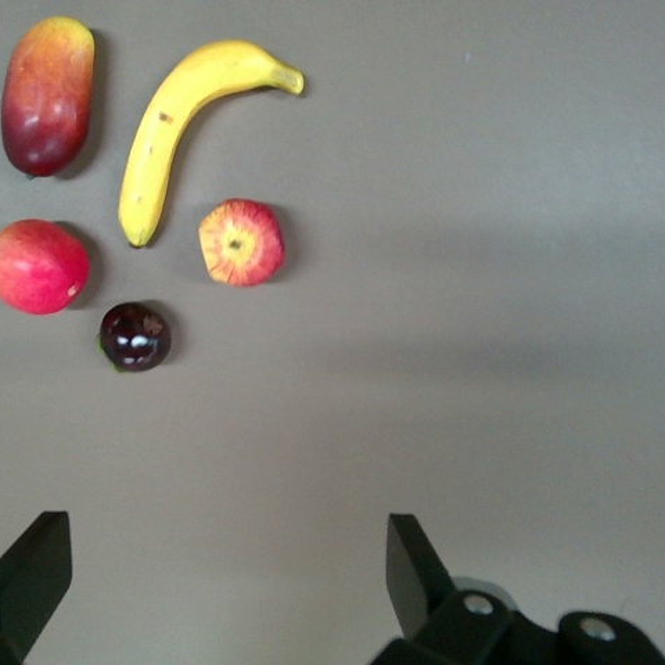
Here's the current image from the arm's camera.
### Which way should the banana seen at <178, 132> slide to get farther from the centre of the photo, left or right?
left

### Which side border of the image, left or right, has less space between it and the banana seen at <178, 132>?
left

